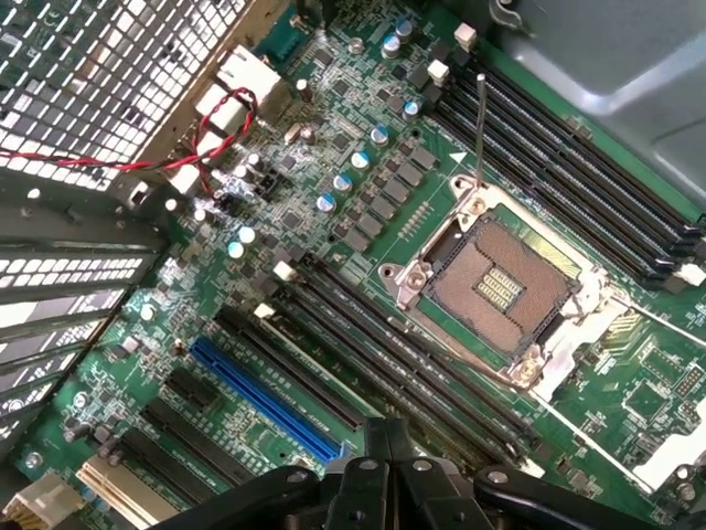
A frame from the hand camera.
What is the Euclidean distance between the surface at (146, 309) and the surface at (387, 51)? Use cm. About 17.6 cm.
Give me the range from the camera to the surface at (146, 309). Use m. About 0.221 m.
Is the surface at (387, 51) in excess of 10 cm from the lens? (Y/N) Y.
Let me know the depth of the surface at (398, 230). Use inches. About 8.5 in.
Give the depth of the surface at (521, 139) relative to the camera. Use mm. About 211 mm.
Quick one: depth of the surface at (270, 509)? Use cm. About 9.0 cm.
